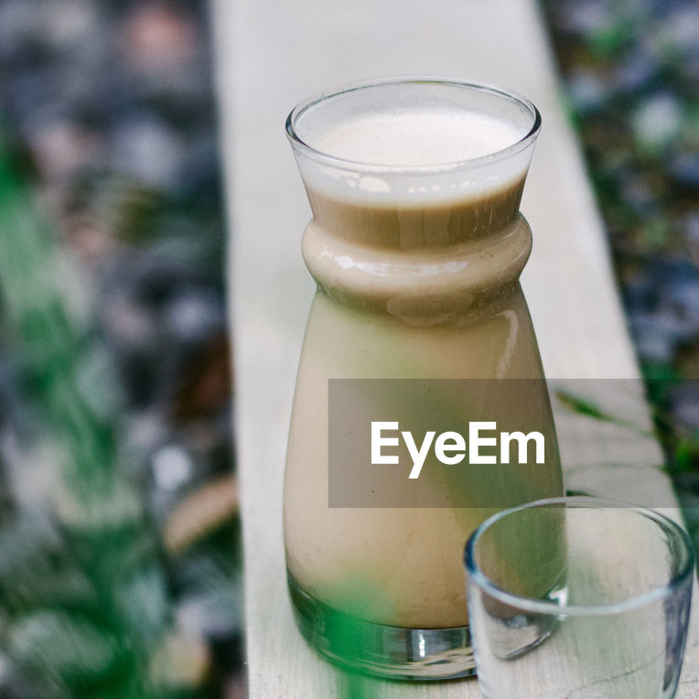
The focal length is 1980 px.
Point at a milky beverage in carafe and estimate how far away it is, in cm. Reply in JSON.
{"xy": [414, 324], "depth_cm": 58.7}
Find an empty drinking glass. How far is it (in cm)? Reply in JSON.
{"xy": [580, 642], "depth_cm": 57.6}
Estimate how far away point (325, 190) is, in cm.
57.3
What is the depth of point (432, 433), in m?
0.596
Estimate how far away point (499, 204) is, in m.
0.577
